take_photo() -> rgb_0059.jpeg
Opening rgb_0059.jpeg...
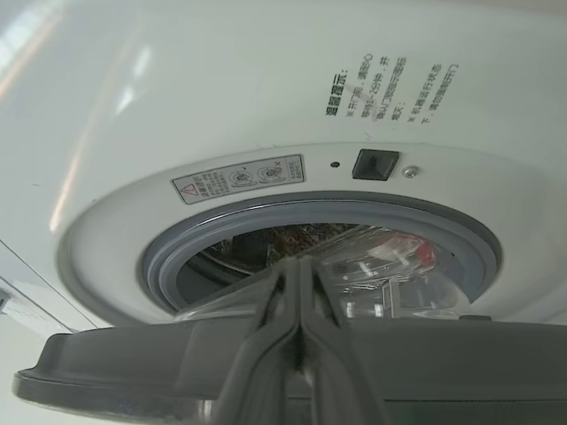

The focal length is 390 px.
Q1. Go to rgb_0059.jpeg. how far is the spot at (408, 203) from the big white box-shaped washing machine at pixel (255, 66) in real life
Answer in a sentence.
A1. The big white box-shaped washing machine at pixel (255, 66) and the spot at (408, 203) are 0.134m apart.

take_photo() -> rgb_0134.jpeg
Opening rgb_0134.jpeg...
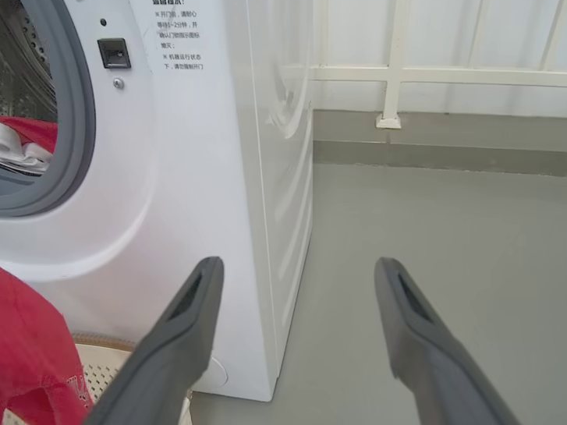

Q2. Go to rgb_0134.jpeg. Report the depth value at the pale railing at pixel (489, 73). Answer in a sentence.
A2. Seen from the camera, the pale railing at pixel (489, 73) lies at a depth of 1.010m.

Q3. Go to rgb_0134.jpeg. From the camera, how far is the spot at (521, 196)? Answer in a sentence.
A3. The spot at (521, 196) is at a depth of 0.930m.

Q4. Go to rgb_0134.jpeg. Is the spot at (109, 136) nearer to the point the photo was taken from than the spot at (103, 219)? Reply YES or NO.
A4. YES

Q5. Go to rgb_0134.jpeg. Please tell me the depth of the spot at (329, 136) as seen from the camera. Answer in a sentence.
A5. Looking through the camera, the spot at (329, 136) is about 1.106m away.

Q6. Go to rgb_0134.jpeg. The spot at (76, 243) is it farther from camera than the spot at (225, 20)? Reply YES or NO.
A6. YES

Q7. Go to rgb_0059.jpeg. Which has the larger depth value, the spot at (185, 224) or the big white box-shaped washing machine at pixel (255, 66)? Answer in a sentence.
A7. Of the spot at (185, 224) and the big white box-shaped washing machine at pixel (255, 66), the one sitting further away is the spot at (185, 224).

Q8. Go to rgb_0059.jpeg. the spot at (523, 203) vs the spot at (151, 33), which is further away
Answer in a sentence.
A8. Out of the spot at (523, 203) and the spot at (151, 33), the one further from the camera is the spot at (523, 203).

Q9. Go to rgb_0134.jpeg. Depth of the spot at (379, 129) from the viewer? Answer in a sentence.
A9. Seen from the camera, the spot at (379, 129) lies at a depth of 1.135m.

